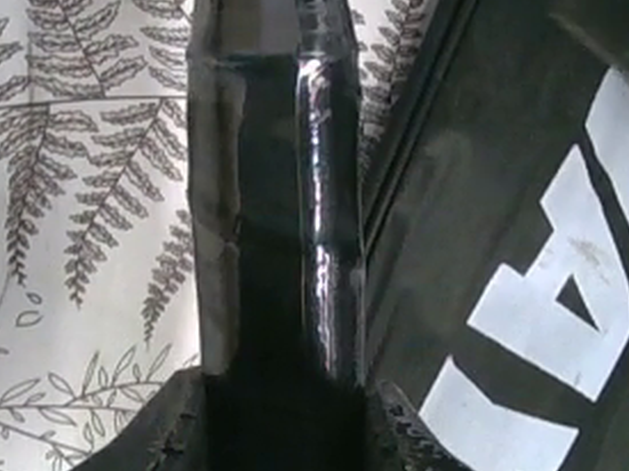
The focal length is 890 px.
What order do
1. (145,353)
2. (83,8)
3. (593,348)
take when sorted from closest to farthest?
(83,8) → (145,353) → (593,348)

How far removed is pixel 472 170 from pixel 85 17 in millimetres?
89

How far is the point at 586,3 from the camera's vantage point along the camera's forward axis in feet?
0.544

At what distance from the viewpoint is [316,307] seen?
0.124 meters

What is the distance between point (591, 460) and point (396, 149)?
0.102 m

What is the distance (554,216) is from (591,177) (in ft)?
0.045

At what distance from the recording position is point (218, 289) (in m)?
0.125

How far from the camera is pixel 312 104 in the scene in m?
0.119

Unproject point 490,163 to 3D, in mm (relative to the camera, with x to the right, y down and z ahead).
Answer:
(40, -16, 204)

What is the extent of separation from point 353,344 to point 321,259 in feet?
0.049

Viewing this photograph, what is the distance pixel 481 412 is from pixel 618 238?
5.6cm

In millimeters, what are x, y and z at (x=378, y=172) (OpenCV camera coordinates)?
(14, -14, 202)

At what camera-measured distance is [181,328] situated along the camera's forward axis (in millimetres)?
196

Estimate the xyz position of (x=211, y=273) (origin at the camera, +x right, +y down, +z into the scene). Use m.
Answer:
(-0.014, 0.005, 0.125)

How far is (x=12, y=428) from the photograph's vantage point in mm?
181

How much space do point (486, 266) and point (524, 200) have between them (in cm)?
1.8

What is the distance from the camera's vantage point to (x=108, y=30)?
6.91 inches

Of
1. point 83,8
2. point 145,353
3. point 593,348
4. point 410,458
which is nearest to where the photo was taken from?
point 410,458

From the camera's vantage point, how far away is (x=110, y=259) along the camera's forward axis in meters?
0.185

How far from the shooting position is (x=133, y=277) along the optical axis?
0.188 meters

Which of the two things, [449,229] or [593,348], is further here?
[593,348]

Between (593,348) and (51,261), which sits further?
(593,348)
